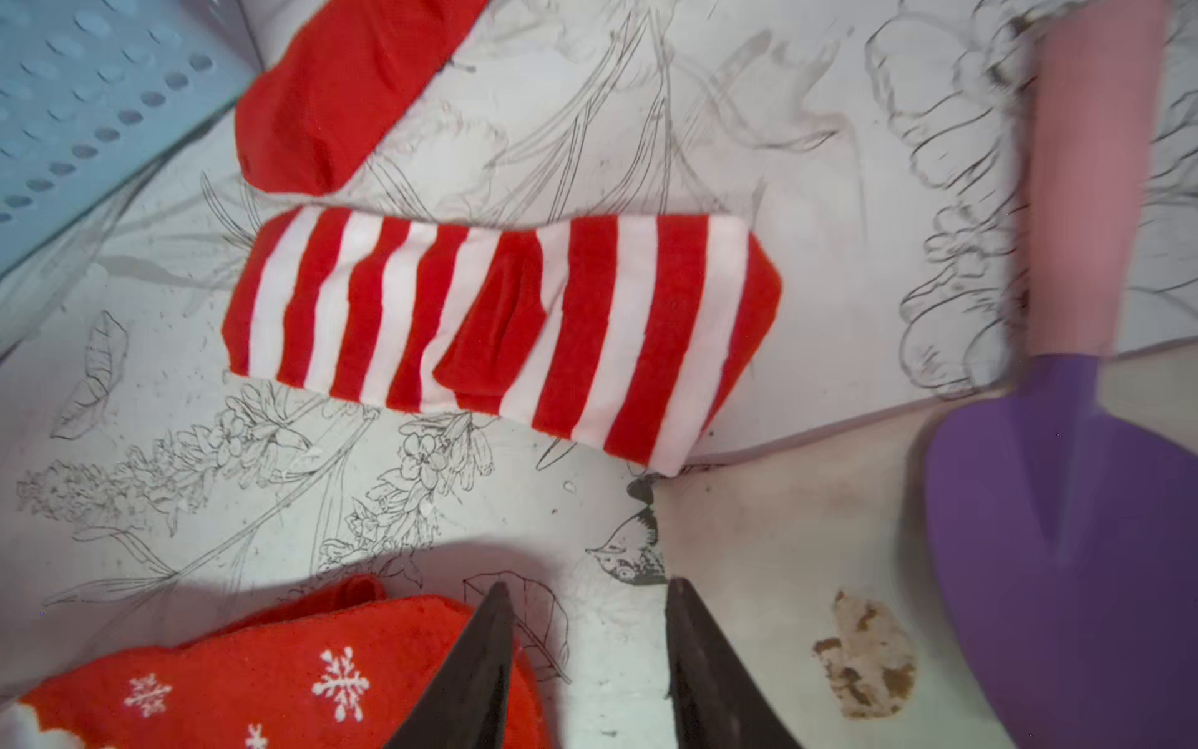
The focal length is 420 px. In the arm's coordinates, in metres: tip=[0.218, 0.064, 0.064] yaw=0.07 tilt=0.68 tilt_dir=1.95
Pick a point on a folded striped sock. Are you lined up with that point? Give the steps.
Folded striped sock: pixel (493, 331)
Spot straight below the gripper: (628, 550)
Offset right in the picture ~ -0.045 m
Offset up in the picture ~ 0.072 m
Picture right, in the arm's axes = (cos(yaw), sin(yaw)) = (cos(0.07), sin(0.07)) = (0.998, 0.070)
Picture up, in the arm's axes = (-sin(yaw), cos(yaw)) = (-0.070, 0.998)
Move = offset right * picture right + offset up * picture up = -0.045 * (0.998, 0.070) + 0.072 * (-0.070, 0.998) = (-0.050, 0.069) m
Target = tip + move = (0.218, 0.064) + (-0.050, 0.069) = (0.168, 0.133) m
Distance to move = sqrt((-0.050)**2 + 0.069**2) = 0.085 m
Lined up (within 0.02 m)? 0.085 >= 0.02, so no
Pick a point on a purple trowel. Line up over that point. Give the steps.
Purple trowel: pixel (1063, 518)
Spot straight below the gripper: (628, 550)
Offset right in the picture ~ 0.120 m
Offset up in the picture ~ 0.018 m
Picture right, in the arm's axes = (cos(yaw), sin(yaw)) = (cos(0.07), sin(0.07)) = (0.998, 0.070)
Picture up, in the arm's axes = (-sin(yaw), cos(yaw)) = (-0.070, 0.998)
Move = offset right * picture right + offset up * picture up = 0.120 * (0.998, 0.070) + 0.018 * (-0.070, 0.998) = (0.118, 0.026) m
Target = tip + move = (0.218, 0.064) + (0.118, 0.026) = (0.336, 0.090) m
Distance to move = sqrt(0.118**2 + 0.026**2) = 0.121 m
Lined up already (within 0.02 m)? 0.121 >= 0.02, so no
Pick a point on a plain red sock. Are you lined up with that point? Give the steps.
Plain red sock: pixel (337, 97)
Spot straight below the gripper: (628, 550)
Offset right in the picture ~ -0.137 m
Offset up in the picture ~ 0.186 m
Picture right, in the arm's axes = (cos(yaw), sin(yaw)) = (cos(0.07), sin(0.07)) = (0.998, 0.070)
Picture up, in the arm's axes = (-sin(yaw), cos(yaw)) = (-0.070, 0.998)
Move = offset right * picture right + offset up * picture up = -0.137 * (0.998, 0.070) + 0.186 * (-0.070, 0.998) = (-0.150, 0.176) m
Target = tip + move = (0.218, 0.064) + (-0.150, 0.176) = (0.068, 0.240) m
Distance to move = sqrt((-0.150)**2 + 0.176**2) = 0.231 m
Lined up (within 0.02 m)? 0.231 >= 0.02, so no
